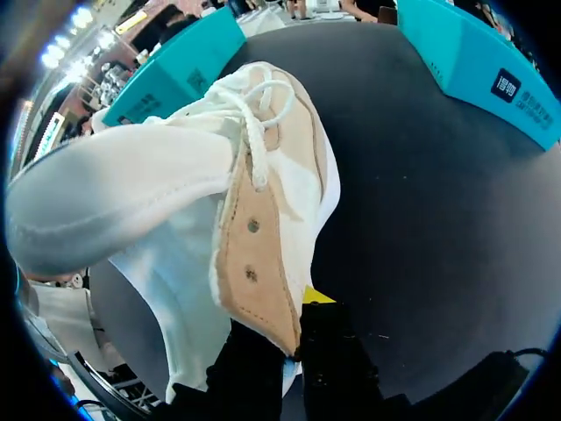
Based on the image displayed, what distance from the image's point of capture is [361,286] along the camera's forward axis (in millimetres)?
142

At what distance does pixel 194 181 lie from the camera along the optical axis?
0.07 meters

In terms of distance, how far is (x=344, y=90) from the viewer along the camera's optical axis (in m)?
0.19

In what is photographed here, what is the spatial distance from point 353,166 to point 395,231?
0.07m

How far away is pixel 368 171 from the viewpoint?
0.16 m

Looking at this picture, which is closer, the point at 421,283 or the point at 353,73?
the point at 421,283

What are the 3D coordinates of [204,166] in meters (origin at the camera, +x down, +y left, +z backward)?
(-0.021, 0.037, -0.070)

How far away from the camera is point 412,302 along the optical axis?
0.406 feet

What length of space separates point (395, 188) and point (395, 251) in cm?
5.8

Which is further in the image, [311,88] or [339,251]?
[311,88]

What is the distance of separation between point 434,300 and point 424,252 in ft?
0.16

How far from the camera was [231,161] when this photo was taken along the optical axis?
77mm

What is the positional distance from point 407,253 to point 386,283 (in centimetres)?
3.2

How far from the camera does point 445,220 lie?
13.0 cm

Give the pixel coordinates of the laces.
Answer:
[264, 102]

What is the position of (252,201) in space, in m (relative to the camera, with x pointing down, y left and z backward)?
(-0.006, 0.017, -0.074)

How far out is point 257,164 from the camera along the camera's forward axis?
3.05 inches

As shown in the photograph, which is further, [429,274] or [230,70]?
[230,70]
